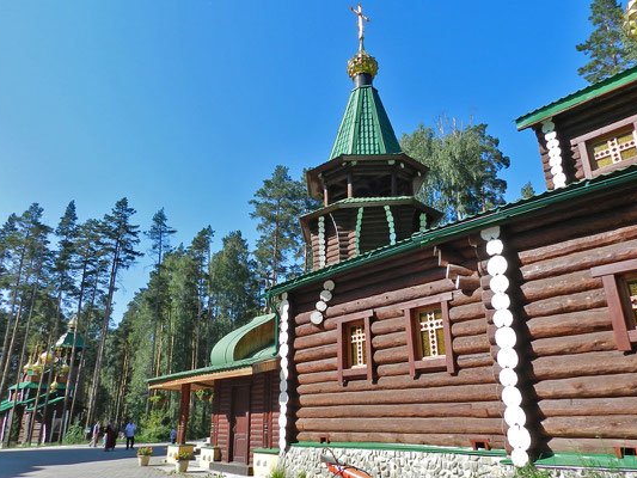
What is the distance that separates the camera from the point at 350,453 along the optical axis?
27.7 feet

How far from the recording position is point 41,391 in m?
36.8

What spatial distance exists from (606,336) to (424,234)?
3.09 metres

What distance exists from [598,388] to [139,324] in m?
39.3

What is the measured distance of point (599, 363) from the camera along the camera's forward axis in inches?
221

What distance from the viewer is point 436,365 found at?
24.5 feet

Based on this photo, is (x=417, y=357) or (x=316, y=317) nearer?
(x=417, y=357)

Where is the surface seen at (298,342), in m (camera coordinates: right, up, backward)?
(-0.50, -2.53, -10.43)

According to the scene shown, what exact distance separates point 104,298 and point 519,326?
138 feet

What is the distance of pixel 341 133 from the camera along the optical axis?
56.5 feet

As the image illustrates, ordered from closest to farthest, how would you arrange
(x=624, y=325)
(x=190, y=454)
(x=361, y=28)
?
(x=624, y=325)
(x=190, y=454)
(x=361, y=28)

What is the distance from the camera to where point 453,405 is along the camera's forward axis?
23.5 ft

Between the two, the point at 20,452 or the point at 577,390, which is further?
the point at 20,452

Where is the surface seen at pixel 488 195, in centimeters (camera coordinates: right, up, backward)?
(1025, 264, -2569)

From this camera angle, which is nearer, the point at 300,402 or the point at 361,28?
the point at 300,402

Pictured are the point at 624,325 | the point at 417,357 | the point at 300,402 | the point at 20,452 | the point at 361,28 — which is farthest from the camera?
the point at 20,452

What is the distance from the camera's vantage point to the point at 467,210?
82.5 ft

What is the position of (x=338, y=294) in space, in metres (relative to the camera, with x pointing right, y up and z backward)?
(0.47, -1.28, -9.79)

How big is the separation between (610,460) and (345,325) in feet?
17.0

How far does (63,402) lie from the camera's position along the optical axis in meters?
35.4

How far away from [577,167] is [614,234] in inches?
155

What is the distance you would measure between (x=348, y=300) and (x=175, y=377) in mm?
7960

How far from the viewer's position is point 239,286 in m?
36.6
